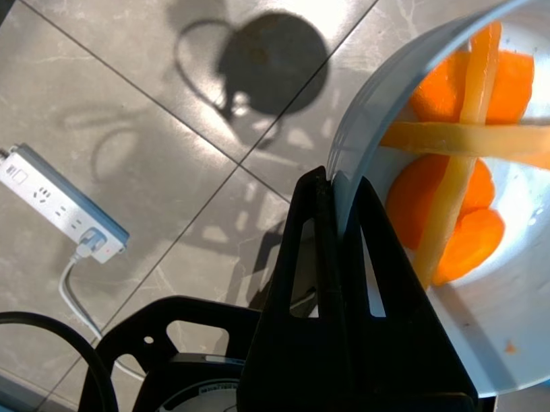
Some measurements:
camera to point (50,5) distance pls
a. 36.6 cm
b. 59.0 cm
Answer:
b. 59.0 cm
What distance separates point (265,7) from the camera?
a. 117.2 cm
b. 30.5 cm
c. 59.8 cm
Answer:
c. 59.8 cm
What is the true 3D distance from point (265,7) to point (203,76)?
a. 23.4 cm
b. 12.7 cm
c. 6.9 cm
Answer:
b. 12.7 cm
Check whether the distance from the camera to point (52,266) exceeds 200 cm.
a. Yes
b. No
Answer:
b. No
